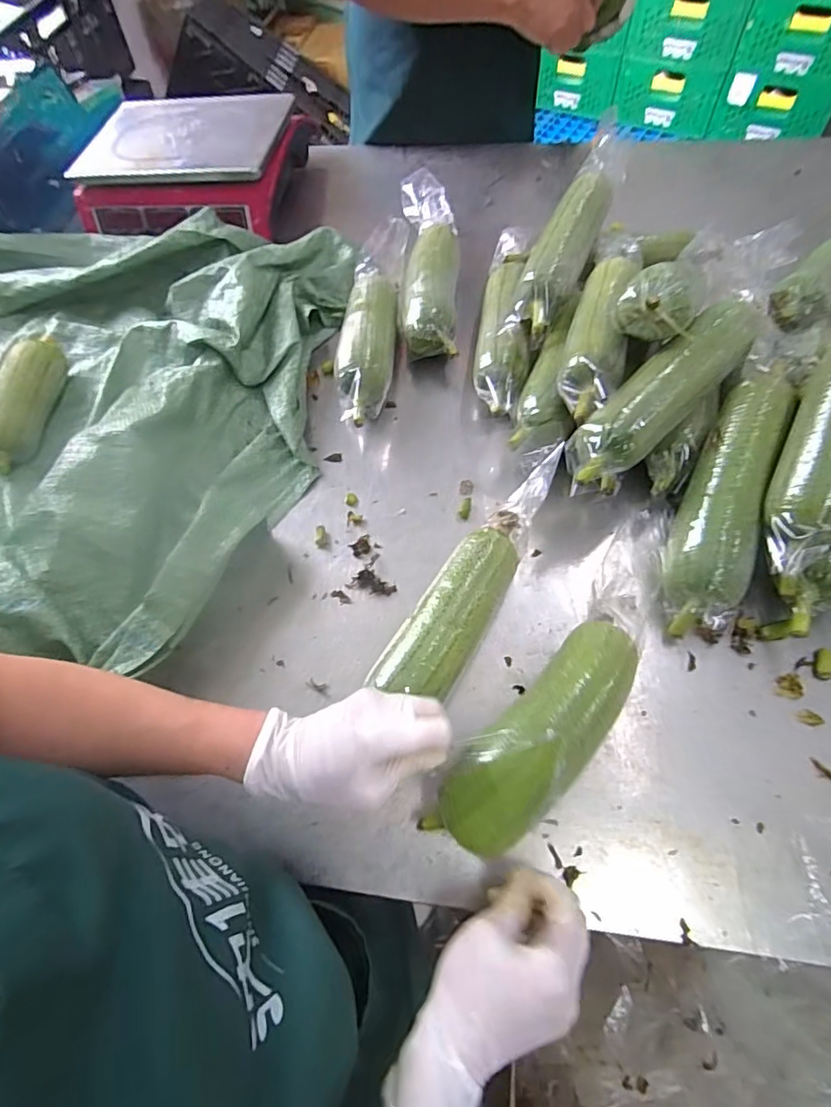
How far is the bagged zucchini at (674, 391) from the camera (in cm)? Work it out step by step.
Edge pixels: (573, 480), (754, 303)
True span ~ 23.3 cm
Span in the image = sqrt((754 - 573)**2 + (480 - 303)**2) = 253 px
Focal length ~ 520 px
Distance from the camera = focal length * true span / span in the image = 520 * 23.3 / 253 = 47.9 cm
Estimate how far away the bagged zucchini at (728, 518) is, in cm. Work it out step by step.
Edge pixels: (754, 369), (690, 633)
True span ~ 23.8 cm
Span in the image = sqrt((754 - 690)**2 + (633 - 369)**2) = 272 px
Distance from the camera = focal length * true span / span in the image = 520 * 23.8 / 272 = 45.5 cm
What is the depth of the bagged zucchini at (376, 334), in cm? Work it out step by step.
Edge pixels: (383, 225), (359, 427)
True span ~ 25.8 cm
Span in the image = sqrt((383 - 359)**2 + (427 - 225)**2) = 203 px
Distance from the camera = focal length * true span / span in the image = 520 * 25.8 / 203 = 66.1 cm
